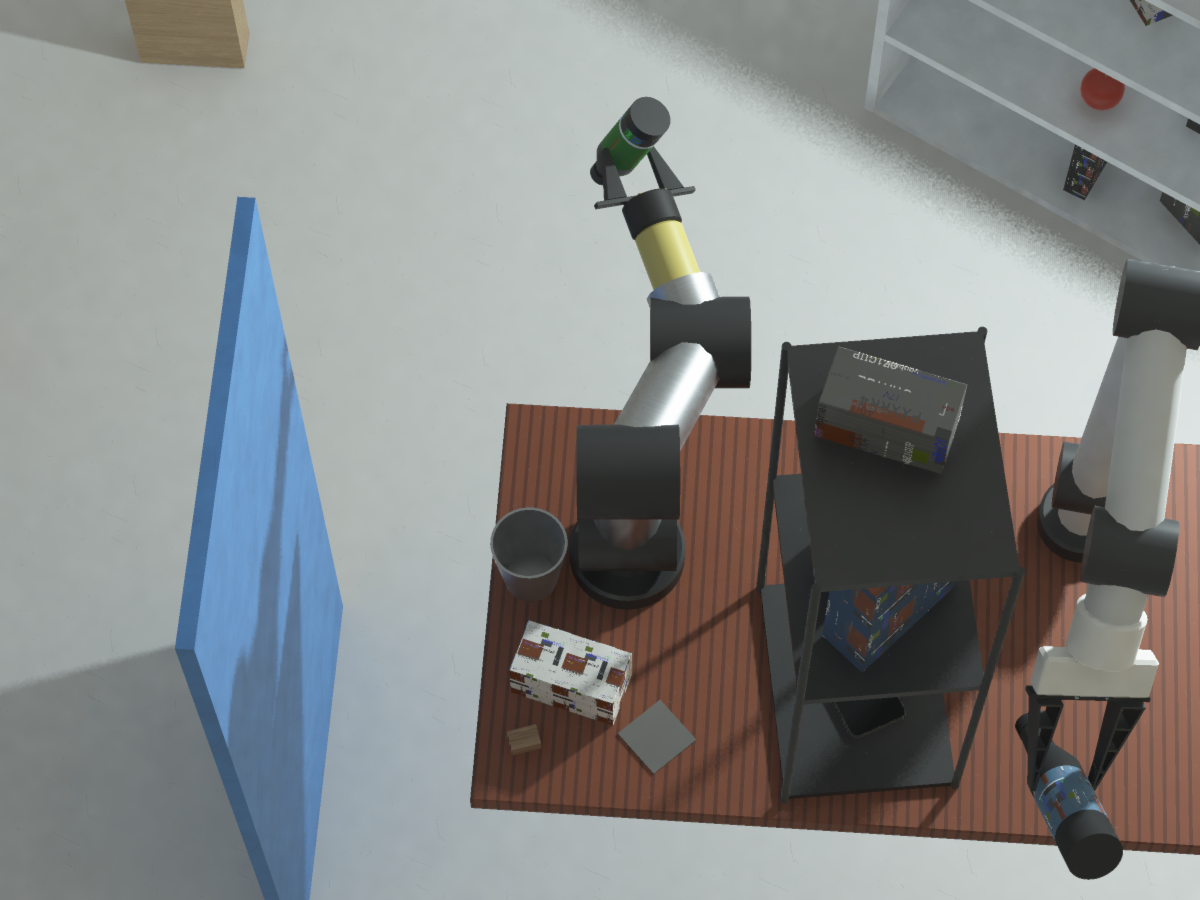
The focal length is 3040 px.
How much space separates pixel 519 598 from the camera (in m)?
3.607

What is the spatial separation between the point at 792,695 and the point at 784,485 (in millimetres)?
335

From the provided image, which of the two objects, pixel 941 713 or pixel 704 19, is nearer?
pixel 941 713

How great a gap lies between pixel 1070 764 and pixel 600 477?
59.2cm

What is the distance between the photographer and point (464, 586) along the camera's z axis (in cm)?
440.1

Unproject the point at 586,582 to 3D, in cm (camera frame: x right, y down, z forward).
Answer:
(-1.6, 15.6, 358.5)

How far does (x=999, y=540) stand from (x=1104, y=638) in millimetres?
199

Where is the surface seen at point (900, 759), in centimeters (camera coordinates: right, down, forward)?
(34.7, 35.7, 351.1)

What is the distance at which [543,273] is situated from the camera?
4.620 m

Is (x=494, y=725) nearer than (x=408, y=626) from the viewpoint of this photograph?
Yes

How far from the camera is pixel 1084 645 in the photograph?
308.9 cm

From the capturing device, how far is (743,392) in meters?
4.532

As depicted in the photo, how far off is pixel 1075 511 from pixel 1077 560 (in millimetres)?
104

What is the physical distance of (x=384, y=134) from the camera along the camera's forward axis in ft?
15.509

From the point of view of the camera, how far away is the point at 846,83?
15.624 feet

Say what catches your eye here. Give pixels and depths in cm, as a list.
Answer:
- box (889, 410): 292.9 cm
- block (524, 739): 351.8 cm

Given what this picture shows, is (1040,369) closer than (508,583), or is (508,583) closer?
(508,583)

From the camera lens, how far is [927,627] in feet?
10.657
